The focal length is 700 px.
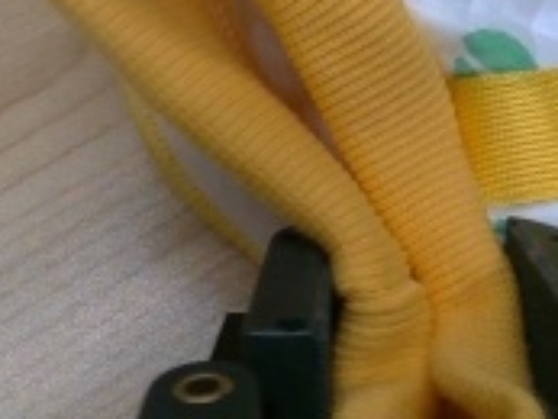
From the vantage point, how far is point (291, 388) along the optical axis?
0.240ft

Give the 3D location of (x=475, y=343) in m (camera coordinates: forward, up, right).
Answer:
(0.083, -0.016, 0.024)

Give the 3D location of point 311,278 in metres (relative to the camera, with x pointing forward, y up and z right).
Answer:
(0.082, -0.008, 0.004)

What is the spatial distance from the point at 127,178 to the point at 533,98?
0.067 meters

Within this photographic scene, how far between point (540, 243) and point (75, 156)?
0.078 metres

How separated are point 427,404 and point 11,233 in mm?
74

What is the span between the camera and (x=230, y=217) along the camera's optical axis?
0.111m

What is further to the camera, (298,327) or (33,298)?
(33,298)

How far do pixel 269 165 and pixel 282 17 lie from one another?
17 mm

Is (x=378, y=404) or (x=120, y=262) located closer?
(x=378, y=404)

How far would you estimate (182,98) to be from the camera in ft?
0.274

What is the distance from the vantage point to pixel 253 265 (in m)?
0.115

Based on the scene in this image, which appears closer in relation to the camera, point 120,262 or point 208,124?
point 208,124

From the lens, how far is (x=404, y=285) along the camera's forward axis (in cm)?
8.7

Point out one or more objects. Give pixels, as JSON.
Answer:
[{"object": "band", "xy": [378, 143]}]

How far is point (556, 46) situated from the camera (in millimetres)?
112

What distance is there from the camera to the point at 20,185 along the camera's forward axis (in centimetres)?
12.2

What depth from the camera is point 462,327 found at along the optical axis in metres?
0.086
